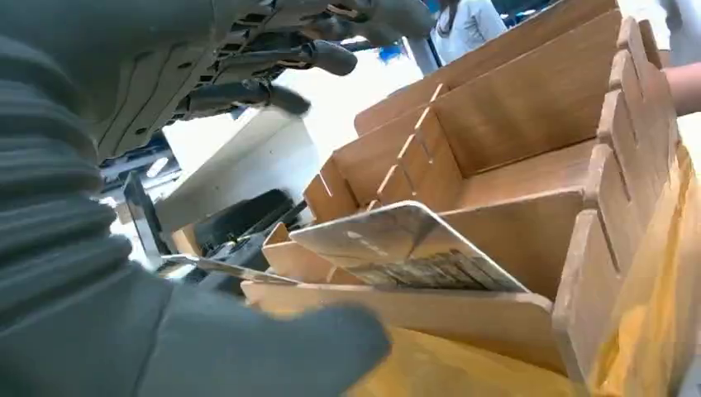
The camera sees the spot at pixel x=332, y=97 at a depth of 557 mm.
